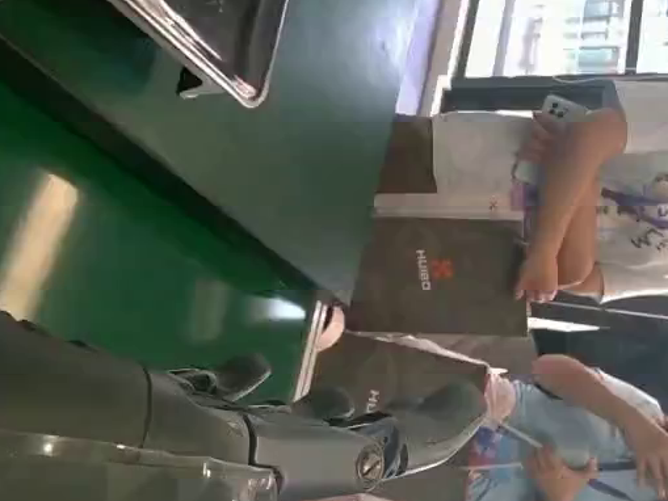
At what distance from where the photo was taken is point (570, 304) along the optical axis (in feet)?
4.69

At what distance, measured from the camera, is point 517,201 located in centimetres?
81.9

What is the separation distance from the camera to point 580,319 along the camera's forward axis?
1420 mm

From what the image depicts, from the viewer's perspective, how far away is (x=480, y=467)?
2.669 feet

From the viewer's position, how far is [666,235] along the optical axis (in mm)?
814

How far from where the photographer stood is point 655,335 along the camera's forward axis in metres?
1.33

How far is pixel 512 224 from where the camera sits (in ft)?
2.71

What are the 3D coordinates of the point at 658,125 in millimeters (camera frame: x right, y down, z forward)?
(440, -170, 766)

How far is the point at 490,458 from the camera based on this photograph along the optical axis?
813 mm

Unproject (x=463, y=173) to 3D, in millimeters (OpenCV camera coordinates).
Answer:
(191, -113, 836)

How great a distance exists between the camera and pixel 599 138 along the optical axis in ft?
2.51
